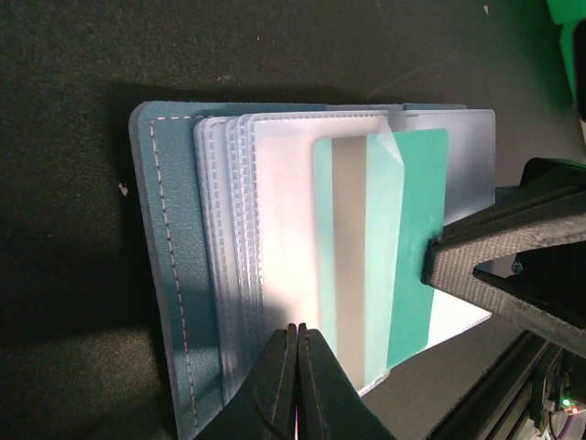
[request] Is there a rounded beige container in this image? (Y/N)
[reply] N
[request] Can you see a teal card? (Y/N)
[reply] Y
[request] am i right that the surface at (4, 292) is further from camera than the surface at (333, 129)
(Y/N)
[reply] N
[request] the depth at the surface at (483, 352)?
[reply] 9.5 inches
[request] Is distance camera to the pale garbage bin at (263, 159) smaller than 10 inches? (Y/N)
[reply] I don't see any pale garbage bin in this image.
